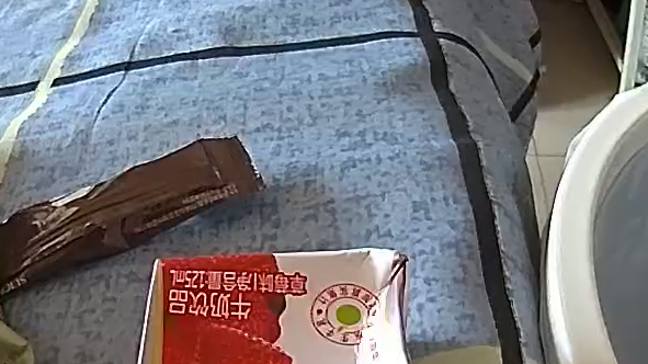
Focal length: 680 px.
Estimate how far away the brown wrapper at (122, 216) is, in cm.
19.4
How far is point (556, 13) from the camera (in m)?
1.243
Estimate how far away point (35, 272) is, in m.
0.184
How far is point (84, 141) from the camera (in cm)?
23.1
